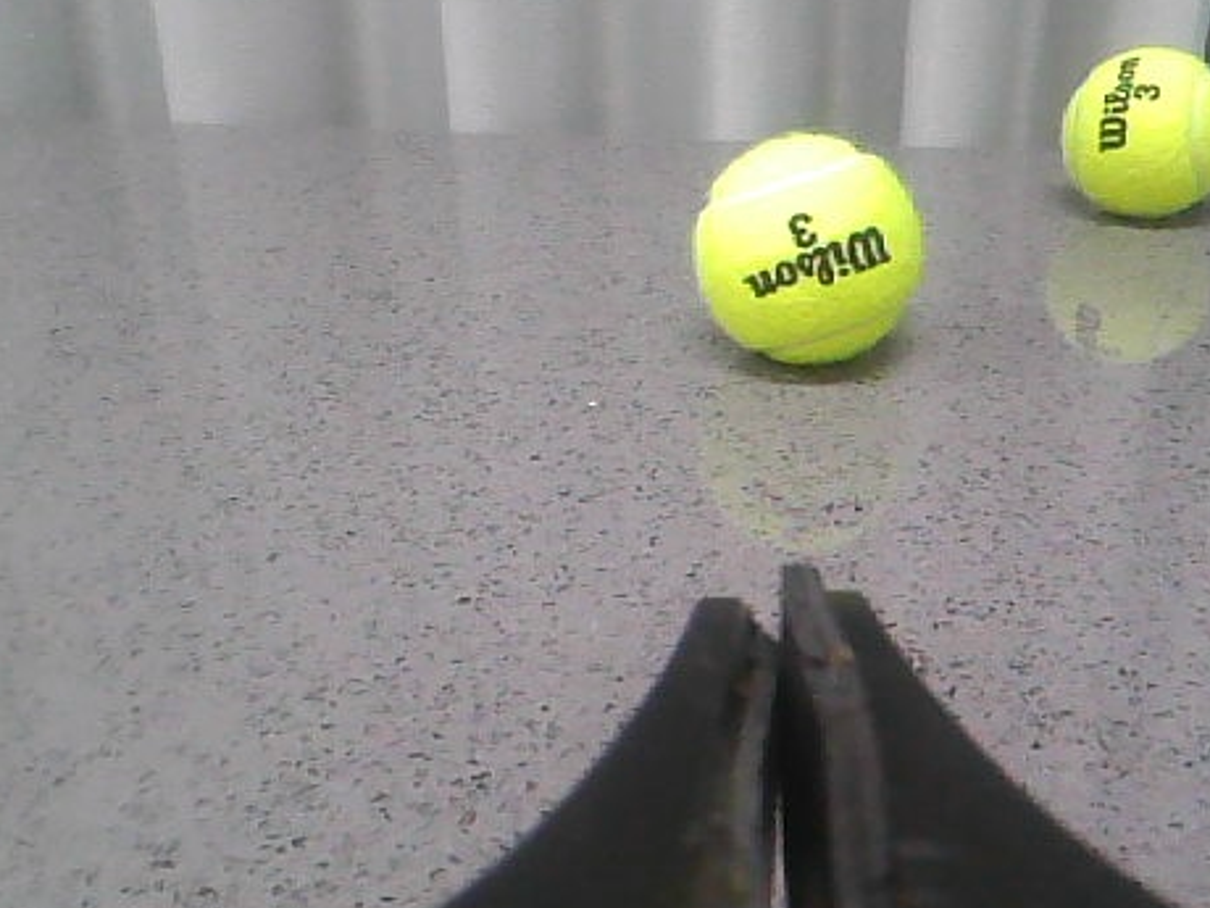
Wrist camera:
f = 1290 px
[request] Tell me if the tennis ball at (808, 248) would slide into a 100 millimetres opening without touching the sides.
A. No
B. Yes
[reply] B.
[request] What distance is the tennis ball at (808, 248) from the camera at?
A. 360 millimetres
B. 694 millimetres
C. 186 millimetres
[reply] A.
